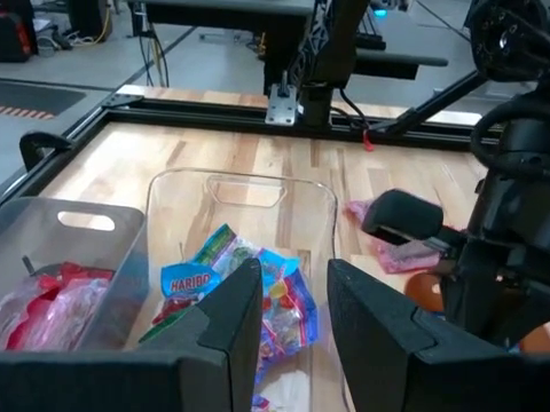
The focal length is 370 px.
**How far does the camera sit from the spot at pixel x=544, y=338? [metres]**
0.289

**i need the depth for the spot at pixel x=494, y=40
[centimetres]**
25.9

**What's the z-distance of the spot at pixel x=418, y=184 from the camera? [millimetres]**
554

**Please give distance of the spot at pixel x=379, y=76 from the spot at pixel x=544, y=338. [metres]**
0.765

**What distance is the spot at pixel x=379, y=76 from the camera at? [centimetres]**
92.6

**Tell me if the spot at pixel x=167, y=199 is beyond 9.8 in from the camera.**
yes

